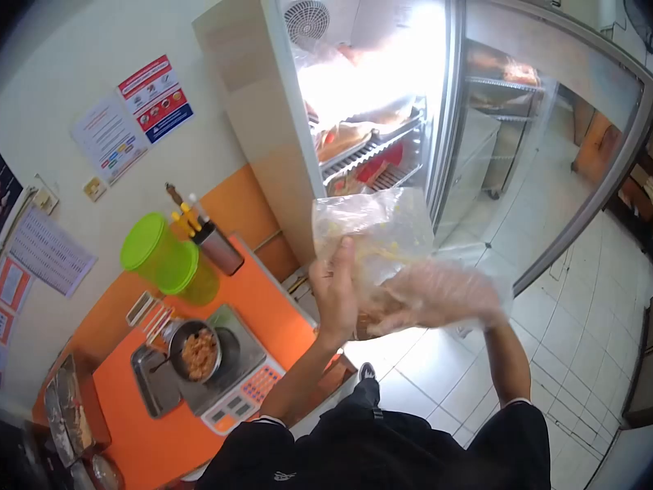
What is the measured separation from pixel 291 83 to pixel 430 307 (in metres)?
0.377

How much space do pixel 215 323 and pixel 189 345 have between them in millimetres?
128

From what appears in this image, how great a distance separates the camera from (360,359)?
1.638 m

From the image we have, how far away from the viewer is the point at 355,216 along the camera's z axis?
0.296 m

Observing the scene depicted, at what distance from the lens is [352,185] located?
2.559 feet

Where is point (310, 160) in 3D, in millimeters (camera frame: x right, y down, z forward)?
(-32, -166, 471)

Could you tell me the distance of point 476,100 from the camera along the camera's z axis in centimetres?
63.4

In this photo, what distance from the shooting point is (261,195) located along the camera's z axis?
1.023 m

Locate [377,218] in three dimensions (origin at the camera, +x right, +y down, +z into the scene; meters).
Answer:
(0.060, -0.030, 0.287)

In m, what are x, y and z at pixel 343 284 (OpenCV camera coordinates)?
(0.018, 0.042, 0.264)

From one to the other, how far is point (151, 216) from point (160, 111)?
41.5 cm

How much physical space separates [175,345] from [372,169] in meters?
0.862

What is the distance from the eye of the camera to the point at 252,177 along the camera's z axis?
959mm

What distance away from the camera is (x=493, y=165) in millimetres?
1487

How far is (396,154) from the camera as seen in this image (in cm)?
82.7

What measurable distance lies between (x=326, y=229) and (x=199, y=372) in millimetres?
628

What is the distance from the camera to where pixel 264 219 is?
1.102 m

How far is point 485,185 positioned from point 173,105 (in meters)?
2.092
